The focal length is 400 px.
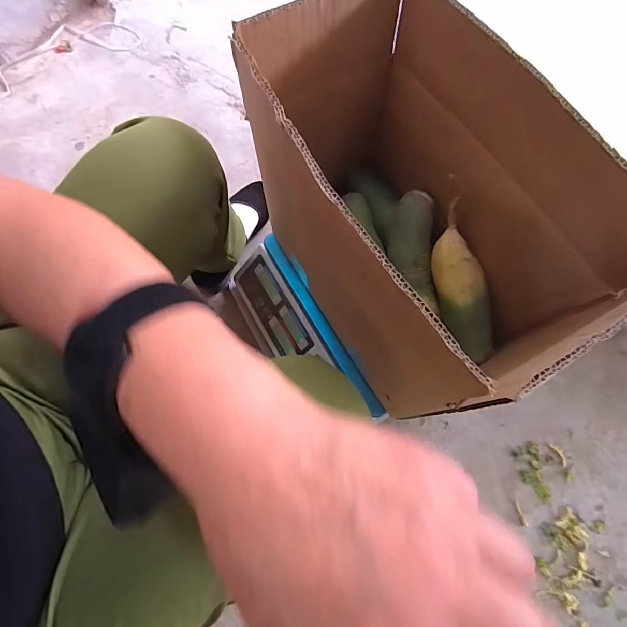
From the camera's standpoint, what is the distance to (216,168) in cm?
35.4

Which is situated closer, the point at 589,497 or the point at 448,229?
the point at 448,229

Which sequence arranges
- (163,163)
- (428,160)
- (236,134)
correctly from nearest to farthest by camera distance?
(163,163) < (428,160) < (236,134)

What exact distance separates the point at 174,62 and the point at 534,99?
37.89 inches

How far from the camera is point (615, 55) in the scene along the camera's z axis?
4.298 feet

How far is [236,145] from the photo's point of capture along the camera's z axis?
2.857 ft

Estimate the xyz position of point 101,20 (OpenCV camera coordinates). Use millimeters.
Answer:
(-580, -808, 1024)

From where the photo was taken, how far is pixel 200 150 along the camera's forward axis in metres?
0.346

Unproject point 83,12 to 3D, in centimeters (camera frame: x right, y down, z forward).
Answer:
(-63.3, -83.1, 102.5)

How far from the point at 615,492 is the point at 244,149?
0.934 metres

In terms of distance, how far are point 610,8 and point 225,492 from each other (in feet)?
6.157

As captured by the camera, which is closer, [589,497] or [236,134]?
[589,497]

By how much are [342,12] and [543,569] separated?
0.787 m

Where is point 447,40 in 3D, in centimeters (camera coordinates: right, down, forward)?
(12.8, -26.4, 35.8)

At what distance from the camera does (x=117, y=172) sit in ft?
1.121

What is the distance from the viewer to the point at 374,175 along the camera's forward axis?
1.794 feet

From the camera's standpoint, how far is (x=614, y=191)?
0.284m

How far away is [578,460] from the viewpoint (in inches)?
26.22

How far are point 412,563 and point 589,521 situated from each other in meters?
0.705

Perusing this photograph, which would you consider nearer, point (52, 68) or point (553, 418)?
point (553, 418)

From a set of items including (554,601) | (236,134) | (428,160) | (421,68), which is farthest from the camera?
(236,134)

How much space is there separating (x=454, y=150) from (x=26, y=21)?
1.218 metres

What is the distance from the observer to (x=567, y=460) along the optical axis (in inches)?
26.27
